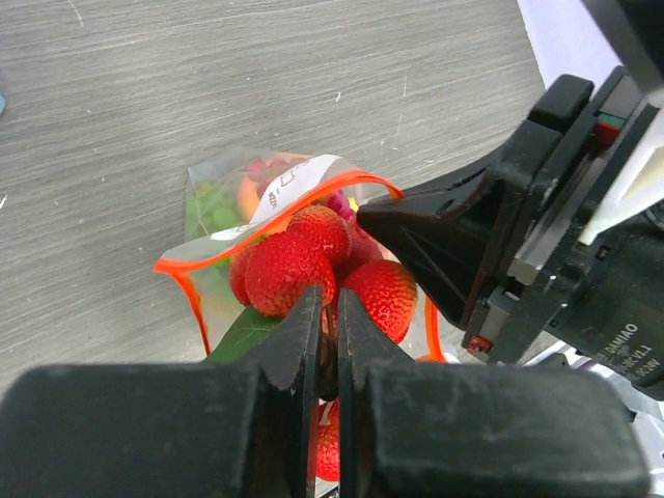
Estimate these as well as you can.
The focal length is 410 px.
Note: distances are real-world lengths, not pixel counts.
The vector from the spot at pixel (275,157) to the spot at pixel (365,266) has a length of 26.2 cm.
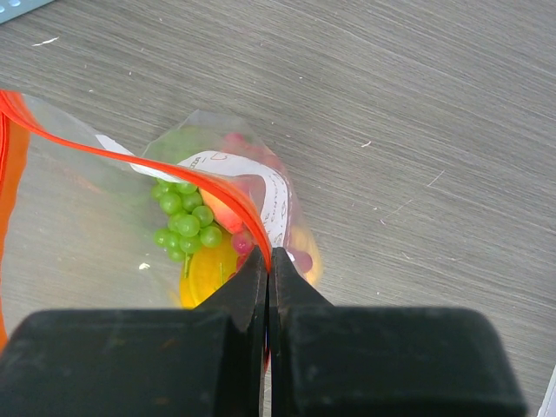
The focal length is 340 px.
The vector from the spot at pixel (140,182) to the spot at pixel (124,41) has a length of 14.2 cm.
